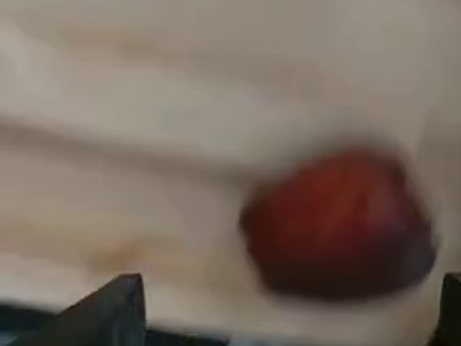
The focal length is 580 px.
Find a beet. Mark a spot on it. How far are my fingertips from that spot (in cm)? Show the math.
Where the fingertips would meet: at (306, 299), depth ≈ 10.9 cm
Beet: at (337, 222), depth ≈ 23.1 cm
Ahead = object depth - fingertip depth = 23.1 - 10.9 = 12.2 cm
Right of the fingertips ≈ 2.4 cm
Down from the fingertips ≈ -1.0 cm
Total distance = √(ahead² + right² + down²) = √(12.2² + 2.4² + (-1.0)²) = 12.5 cm
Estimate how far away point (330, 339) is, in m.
0.310
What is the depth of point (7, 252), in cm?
27.0
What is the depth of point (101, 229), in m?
0.267
